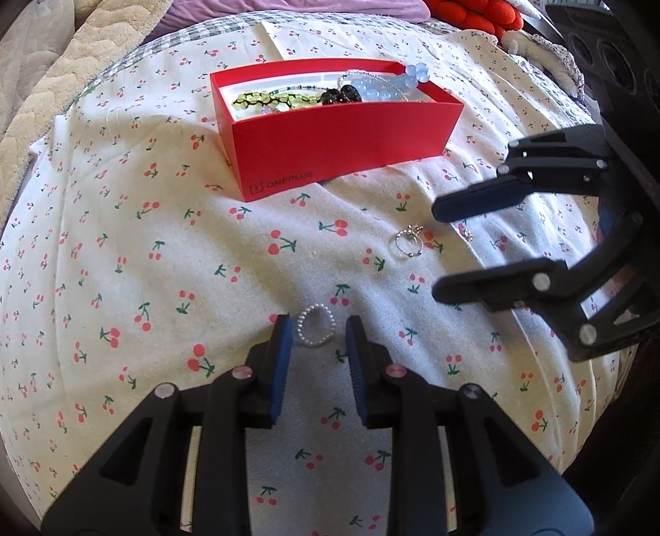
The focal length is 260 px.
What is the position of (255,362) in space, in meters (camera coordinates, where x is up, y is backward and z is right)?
(-0.034, -0.087, -0.027)

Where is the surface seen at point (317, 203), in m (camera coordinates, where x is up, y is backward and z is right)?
(0.040, -0.157, -0.008)

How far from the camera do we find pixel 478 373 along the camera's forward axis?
124mm

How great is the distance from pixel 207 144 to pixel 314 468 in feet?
0.70

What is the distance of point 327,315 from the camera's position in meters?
0.13

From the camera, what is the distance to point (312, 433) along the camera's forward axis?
10.3 cm

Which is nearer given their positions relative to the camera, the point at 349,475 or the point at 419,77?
the point at 349,475

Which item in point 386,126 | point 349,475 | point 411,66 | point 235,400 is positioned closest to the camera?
point 235,400

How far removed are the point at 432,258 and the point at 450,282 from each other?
0.06m

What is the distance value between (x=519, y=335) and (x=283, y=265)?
0.16 meters

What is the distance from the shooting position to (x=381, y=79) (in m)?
0.17

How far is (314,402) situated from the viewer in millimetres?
110

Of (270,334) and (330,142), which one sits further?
(330,142)

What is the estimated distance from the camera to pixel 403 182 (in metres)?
0.17

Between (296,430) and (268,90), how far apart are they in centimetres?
21.9

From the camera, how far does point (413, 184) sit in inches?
6.68

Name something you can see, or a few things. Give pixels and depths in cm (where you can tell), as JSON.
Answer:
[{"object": "pearl ring", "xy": [314, 331]}, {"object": "bed", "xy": [119, 289], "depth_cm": 12.0}, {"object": "red box", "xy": [328, 142], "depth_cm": 14.0}]

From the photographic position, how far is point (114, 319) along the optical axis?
0.11 metres
